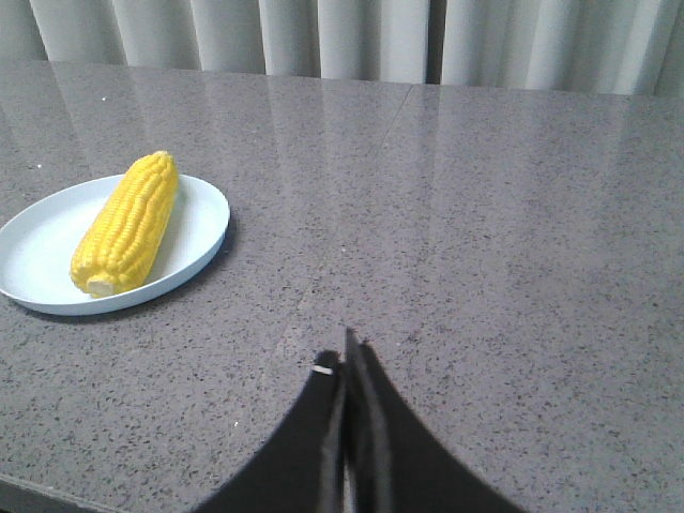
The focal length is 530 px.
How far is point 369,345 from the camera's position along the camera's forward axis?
1.114 feet

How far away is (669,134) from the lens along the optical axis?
576 mm

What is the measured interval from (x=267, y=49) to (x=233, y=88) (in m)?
0.083

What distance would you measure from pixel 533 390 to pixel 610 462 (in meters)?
0.052

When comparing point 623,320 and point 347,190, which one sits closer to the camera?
point 623,320

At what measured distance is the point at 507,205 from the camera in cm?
47.3

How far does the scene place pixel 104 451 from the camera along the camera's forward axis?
287 mm

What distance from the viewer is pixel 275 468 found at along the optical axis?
71 millimetres

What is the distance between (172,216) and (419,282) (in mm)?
230

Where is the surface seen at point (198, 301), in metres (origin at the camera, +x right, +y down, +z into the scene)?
(-0.104, 0.032, 0.381)

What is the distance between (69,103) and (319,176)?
0.418 m

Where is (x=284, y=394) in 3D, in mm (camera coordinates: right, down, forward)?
(-34, 81, 312)

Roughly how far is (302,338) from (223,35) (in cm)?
60.5

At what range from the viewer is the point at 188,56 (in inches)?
33.22

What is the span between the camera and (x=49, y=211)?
464 mm

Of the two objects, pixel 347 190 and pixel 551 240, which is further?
pixel 347 190

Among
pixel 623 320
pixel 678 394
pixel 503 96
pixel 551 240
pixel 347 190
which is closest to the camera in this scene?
pixel 678 394

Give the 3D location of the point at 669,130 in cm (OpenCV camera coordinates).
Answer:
(35.9, -13.9, 58.3)

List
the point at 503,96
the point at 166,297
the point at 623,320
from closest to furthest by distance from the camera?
the point at 623,320
the point at 166,297
the point at 503,96

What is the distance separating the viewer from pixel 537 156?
0.545m

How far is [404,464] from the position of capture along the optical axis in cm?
7.1

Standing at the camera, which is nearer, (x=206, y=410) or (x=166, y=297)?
(x=206, y=410)

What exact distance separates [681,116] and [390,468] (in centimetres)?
69.3
